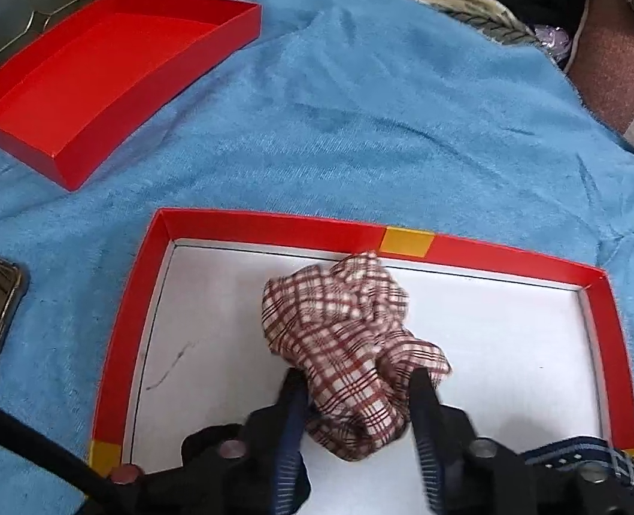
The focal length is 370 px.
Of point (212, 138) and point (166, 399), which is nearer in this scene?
point (166, 399)

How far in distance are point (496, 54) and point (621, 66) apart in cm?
21.0

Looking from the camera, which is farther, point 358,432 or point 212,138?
point 212,138

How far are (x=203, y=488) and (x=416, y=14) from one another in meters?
0.445

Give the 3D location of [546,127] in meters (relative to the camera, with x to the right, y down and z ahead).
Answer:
(0.218, -0.132, 0.291)

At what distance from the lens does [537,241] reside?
0.726 ft

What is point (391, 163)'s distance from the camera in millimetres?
236

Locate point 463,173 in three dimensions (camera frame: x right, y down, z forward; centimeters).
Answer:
(10.2, -6.1, 24.3)

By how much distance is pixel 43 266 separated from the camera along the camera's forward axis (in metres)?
0.177

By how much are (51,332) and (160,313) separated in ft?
0.229

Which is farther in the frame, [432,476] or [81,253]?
[81,253]

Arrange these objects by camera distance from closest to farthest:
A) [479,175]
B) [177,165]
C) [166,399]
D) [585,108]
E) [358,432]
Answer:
1. [358,432]
2. [166,399]
3. [177,165]
4. [479,175]
5. [585,108]

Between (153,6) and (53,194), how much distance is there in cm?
27.5

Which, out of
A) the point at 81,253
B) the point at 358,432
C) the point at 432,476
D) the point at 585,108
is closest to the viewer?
the point at 432,476

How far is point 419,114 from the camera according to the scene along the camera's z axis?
267 mm

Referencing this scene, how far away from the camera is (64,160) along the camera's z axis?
0.186 m

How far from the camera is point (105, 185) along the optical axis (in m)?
0.205

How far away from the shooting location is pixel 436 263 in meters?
0.189

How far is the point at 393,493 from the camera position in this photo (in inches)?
5.22

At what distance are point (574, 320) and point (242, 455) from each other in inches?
8.23

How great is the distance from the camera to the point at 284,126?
247 mm

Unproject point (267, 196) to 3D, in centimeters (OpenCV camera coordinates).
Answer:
(-2.9, -3.6, 21.2)

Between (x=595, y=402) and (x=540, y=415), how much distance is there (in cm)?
4.7
